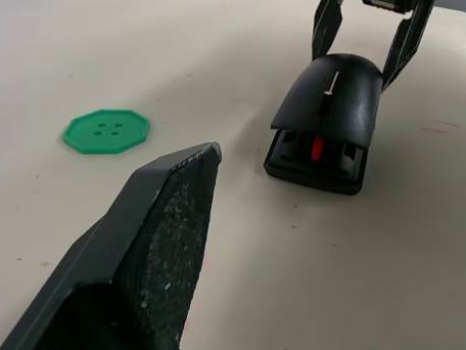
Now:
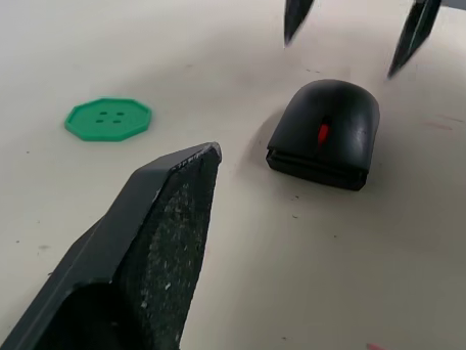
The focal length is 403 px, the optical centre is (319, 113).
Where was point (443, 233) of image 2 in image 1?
[440, 239]
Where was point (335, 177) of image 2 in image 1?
[333, 184]
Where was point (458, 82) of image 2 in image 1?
[453, 84]
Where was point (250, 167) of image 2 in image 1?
[249, 175]
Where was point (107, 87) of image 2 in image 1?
[104, 97]
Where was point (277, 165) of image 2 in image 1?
[275, 172]
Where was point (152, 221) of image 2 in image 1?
on the gripper
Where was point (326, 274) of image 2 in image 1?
[326, 283]
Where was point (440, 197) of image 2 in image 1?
[437, 201]
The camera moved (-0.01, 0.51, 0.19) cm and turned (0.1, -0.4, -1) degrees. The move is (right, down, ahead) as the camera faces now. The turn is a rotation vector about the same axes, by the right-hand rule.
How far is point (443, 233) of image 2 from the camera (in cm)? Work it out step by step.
In image 1: (440, 239)
Lens distortion: small
Corrected for the turn = (440, 239) rotated by (-0.1, 0.4, 1) degrees = (441, 242)
Shift in y = 242 - 233 = 9 px, too small to triangulate
Depth ~ 21.2 cm
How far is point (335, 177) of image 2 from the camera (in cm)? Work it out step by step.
In image 1: (333, 184)
Lens distortion: small
Corrected for the turn = (333, 184) rotated by (-0.1, 0.4, 1) degrees = (335, 185)
Shift in y = 185 - 177 = 8 px, too small to triangulate
Depth ~ 22.8 cm
